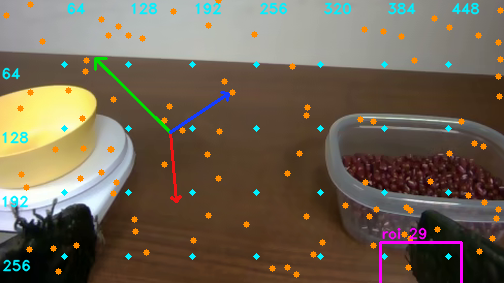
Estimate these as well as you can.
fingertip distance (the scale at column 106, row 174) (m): 0.266
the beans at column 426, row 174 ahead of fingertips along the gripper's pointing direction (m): 0.172
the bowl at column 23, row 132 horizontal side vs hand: left
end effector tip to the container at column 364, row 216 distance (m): 0.197
